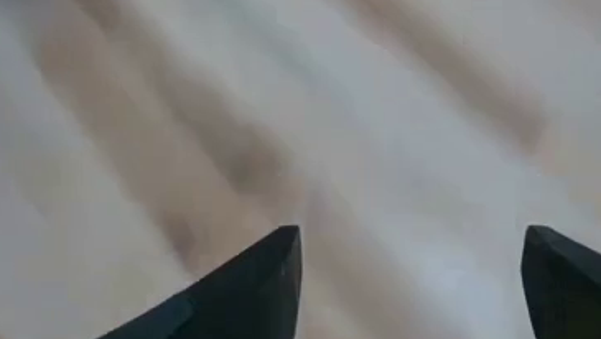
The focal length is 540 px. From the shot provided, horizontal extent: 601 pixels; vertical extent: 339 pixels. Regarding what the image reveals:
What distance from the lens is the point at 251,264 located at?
8.8cm

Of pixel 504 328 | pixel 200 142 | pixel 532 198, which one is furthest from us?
pixel 200 142

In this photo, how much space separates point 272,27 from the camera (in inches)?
13.77

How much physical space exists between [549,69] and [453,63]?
2.26 inches

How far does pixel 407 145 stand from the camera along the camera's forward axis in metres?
0.298

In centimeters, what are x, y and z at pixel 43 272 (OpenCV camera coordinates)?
(-12.9, 5.2, 29.2)

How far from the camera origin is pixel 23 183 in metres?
0.319

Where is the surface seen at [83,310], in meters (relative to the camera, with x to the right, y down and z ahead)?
(-0.105, 0.069, 0.280)

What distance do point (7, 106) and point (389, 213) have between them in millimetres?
239

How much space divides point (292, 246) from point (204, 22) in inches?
11.36

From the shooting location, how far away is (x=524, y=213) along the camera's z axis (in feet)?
0.889

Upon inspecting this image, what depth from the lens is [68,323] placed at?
27.8 cm

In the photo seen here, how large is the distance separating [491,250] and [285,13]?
0.198 metres

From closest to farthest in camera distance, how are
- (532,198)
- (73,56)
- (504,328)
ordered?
(504,328) < (532,198) < (73,56)

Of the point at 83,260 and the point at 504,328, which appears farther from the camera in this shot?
the point at 83,260

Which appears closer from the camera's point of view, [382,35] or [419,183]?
[419,183]

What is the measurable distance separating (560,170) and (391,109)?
100 mm

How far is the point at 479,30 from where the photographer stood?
1.078 ft

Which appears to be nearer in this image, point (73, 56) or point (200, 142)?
point (200, 142)

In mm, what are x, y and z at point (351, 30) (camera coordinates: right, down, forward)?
(33, -89, 341)

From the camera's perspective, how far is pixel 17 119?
0.340m

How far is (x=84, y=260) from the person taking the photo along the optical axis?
0.958 ft

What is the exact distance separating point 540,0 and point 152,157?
10.28 inches
